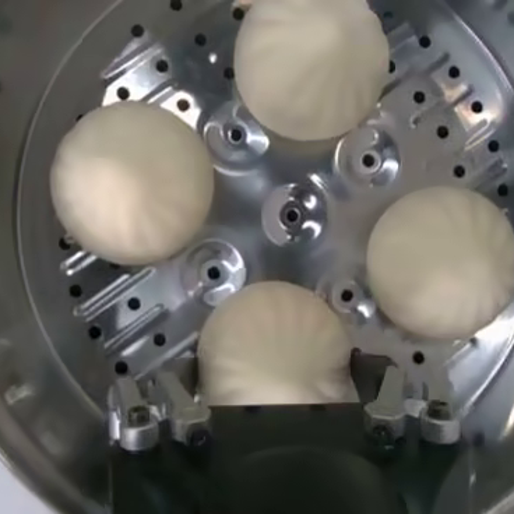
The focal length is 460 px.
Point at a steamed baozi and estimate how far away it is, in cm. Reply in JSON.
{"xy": [277, 347], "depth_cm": 22.6}
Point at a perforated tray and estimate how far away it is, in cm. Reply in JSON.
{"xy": [296, 213], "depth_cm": 24.6}
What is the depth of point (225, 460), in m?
0.140
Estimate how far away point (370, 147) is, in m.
0.248
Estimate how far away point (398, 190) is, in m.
0.249
